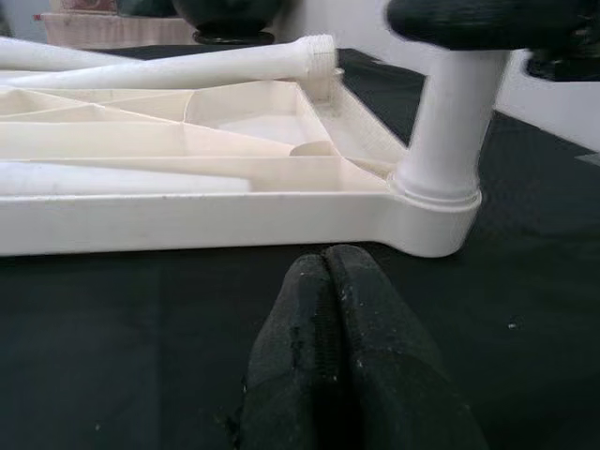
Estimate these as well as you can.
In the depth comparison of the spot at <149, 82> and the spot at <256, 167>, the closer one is the spot at <256, 167>.
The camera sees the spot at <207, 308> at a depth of 189 millimetres.
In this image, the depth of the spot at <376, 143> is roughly 336 millimetres.
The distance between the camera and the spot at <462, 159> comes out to 209 millimetres.
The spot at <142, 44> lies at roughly 1345 millimetres from the camera.
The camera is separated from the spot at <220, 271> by 212 millimetres.
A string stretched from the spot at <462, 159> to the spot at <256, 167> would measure 125 millimetres.
